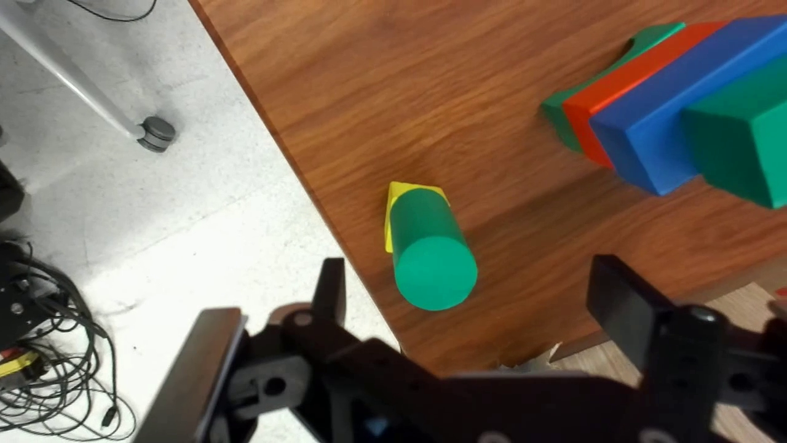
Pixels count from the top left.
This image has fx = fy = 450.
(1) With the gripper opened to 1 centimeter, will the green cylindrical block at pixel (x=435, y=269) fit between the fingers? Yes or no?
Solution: no
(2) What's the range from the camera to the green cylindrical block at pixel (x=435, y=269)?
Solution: I'd say 15.1 centimeters.
